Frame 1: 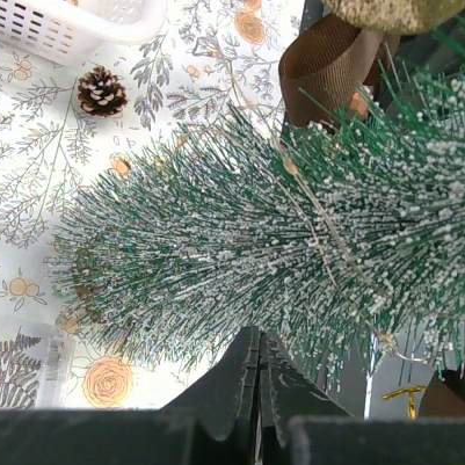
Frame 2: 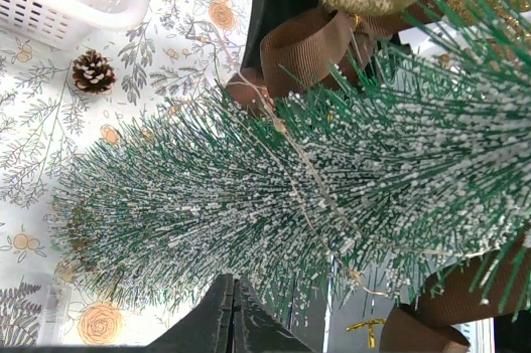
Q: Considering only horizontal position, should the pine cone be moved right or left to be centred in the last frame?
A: right
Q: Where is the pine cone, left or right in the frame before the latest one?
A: left
